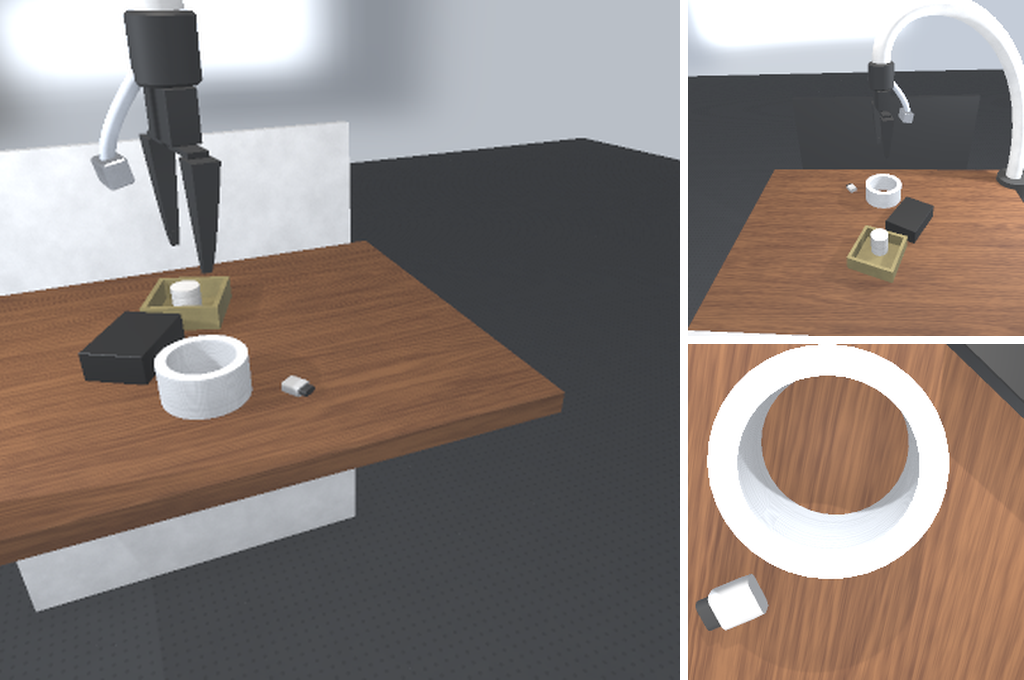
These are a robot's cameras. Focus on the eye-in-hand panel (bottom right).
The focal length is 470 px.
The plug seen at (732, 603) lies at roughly 25.7 centimeters from the camera.
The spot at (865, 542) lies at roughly 21.0 centimeters from the camera.
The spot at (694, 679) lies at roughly 28.8 centimeters from the camera.
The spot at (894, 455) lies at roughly 24.2 centimeters from the camera.
